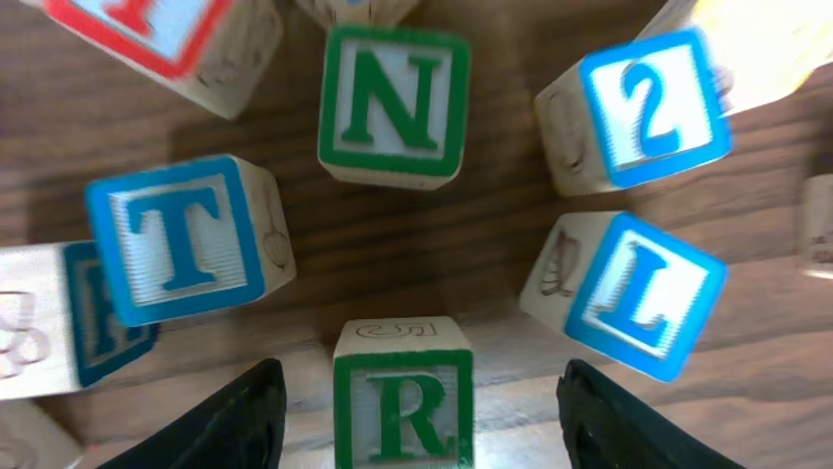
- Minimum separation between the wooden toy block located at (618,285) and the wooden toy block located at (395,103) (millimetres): 34 mm
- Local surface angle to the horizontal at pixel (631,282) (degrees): 1 degree
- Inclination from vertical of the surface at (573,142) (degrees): 1 degree
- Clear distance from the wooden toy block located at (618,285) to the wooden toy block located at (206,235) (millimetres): 61 mm
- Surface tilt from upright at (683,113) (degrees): 90 degrees
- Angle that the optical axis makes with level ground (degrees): 85 degrees
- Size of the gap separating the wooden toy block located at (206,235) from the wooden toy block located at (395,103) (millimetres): 15 mm
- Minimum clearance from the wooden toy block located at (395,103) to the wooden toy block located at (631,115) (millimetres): 23 mm
